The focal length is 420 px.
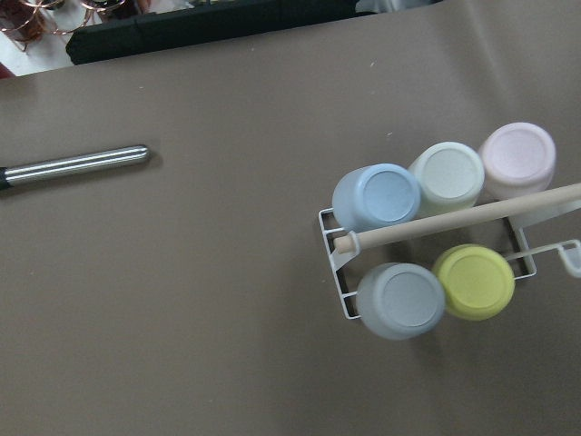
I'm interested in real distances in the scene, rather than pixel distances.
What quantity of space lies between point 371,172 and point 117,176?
1.091 feet

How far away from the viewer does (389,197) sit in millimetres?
357

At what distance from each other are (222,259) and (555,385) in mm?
403

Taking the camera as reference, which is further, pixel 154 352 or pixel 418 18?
pixel 418 18

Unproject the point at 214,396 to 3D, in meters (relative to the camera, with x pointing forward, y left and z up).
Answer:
(0.470, 0.085, -0.196)

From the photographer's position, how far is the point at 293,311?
0.491 meters

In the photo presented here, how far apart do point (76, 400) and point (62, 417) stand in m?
0.023

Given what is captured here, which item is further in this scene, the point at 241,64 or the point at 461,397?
the point at 241,64

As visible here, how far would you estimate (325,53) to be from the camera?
56.6 cm

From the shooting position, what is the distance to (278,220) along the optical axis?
51.5 cm

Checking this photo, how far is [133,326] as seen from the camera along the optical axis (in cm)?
48.7

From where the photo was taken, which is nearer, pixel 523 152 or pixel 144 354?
pixel 523 152

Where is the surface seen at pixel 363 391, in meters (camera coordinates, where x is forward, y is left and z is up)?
(0.471, -0.081, -0.190)

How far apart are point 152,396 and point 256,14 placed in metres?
0.482

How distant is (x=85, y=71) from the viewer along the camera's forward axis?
22.08 inches

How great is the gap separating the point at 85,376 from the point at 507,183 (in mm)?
483

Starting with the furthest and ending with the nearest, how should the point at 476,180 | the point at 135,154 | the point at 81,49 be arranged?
the point at 81,49, the point at 135,154, the point at 476,180

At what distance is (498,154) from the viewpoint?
1.227 feet

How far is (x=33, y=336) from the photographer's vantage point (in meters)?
0.486

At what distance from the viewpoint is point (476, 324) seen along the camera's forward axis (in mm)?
486

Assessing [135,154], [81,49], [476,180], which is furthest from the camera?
[81,49]

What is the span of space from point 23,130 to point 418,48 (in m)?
0.529

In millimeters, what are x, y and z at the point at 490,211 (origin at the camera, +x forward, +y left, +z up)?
(337, -159, 7)
